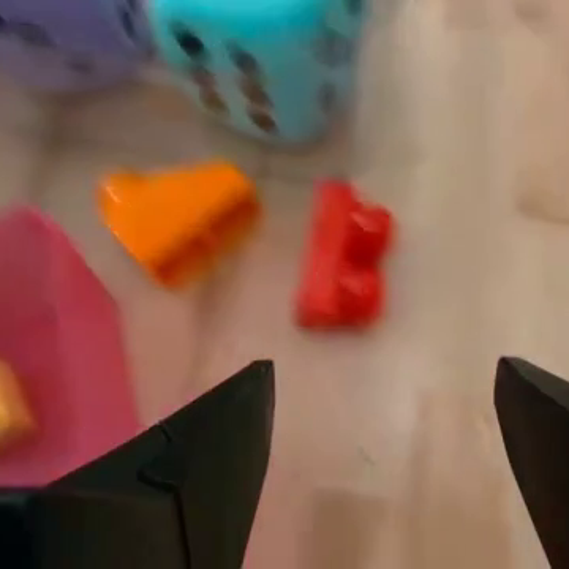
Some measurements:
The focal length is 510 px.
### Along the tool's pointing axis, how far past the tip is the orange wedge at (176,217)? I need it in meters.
0.135

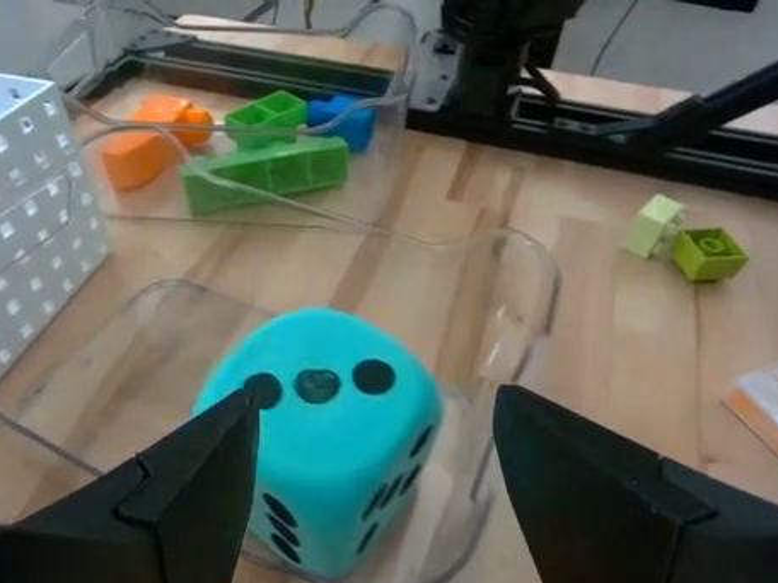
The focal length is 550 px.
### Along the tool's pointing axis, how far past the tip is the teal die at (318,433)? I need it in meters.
0.074

